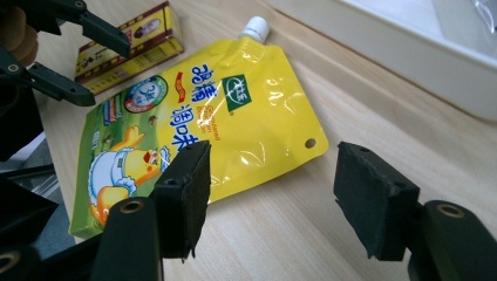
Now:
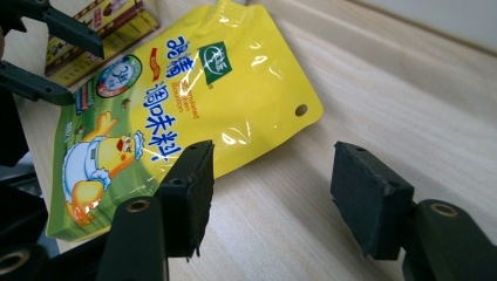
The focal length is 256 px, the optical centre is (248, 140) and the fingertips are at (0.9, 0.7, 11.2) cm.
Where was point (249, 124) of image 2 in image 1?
[264, 150]
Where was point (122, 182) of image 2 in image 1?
[147, 190]
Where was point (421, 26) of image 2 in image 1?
[411, 82]
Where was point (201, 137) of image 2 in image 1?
[221, 158]
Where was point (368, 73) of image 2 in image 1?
[367, 115]
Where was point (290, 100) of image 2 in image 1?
[300, 133]
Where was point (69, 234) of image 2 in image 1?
[89, 234]
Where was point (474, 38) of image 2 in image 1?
[450, 98]
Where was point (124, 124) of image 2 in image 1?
[151, 139]
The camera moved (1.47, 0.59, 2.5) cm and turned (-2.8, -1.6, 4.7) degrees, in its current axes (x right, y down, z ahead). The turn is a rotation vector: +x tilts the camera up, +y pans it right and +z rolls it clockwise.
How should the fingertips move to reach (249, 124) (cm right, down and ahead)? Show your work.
Match in image 1: (264, 150)
Lens distortion: small
With the camera's turn undone = (264, 150) rotated by (2.8, 1.6, -4.7) degrees = (271, 136)
Shift in x = 271 - 249 = 22 px
Pixels from centre = 271 - 248 = 23 px
Depth = (focal length × move right - pixels from centre × move ahead) / shift = (256 × 1.47 - 23 × 2.5) / 22 = (376.32 - 57.5) / 22 = 318.82 / 22 = 14.5 cm
Right of the camera = (x - centre x) × depth / focal length = (249 - 248) × 14.5 / 256 = 0.1 cm
Down from the camera = (y - centre y) × depth / focal length = (124 - 140) × 14.5 / 256 = -0.9 cm
Offset = (right, down, depth) - fingertips = (0.1, -0.9, 14.5) - (0.9, 0.7, 11.2) = (-0.8, -1.6, 3.3) cm
Between the fingers? no
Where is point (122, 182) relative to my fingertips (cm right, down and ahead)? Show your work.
Match in image 1: (147, 190)
Lens distortion: small
With the camera's turn undone = (147, 190) rotated by (2.8, 1.6, -4.7) degrees = (160, 184)
Shift in x = 160 - 122 = 38 px
Pixels from centre = 160 - 248 = -88 px
Depth = (focal length × move right - pixels from centre × move ahead) / shift = (256 × 1.47 - (-88) × 2.5) / 38 = (376.32 - (-220)) / 38 = 596.32 / 38 = 15.7 cm
Right of the camera = (x - centre x) × depth / focal length = (122 - 248) × 15.7 / 256 = -7.7 cm
Down from the camera = (y - centre y) × depth / focal length = (182 - 140) × 15.7 / 256 = 2.6 cm
Offset = (right, down, depth) - fingertips = (-7.7, 2.6, 15.7) - (0.9, 0.7, 11.2) = (-8.6, 1.9, 4.5) cm
Between the fingers? no
